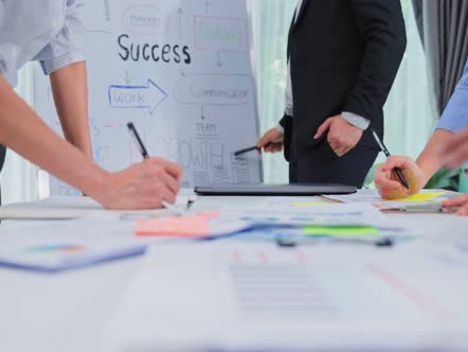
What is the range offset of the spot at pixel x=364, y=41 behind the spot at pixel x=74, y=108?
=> Relative to the camera, the spot at pixel x=364, y=41 is deeper than the spot at pixel x=74, y=108 by 0.3 metres.
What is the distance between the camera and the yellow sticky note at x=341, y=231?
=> The range from the camera to the yellow sticky note at x=341, y=231 is 0.9 metres.
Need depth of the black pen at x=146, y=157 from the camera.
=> Along the camera's viewing axis, the black pen at x=146, y=157 is 1.2 metres out.
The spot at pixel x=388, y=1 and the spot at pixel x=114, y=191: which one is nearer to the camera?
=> Weighing the spot at pixel x=388, y=1 against the spot at pixel x=114, y=191 for camera distance, the nearer is the spot at pixel x=114, y=191.
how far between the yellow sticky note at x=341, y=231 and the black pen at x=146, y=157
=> The vector from the yellow sticky note at x=341, y=231 to the black pen at x=146, y=157 has a length of 0.4 metres.
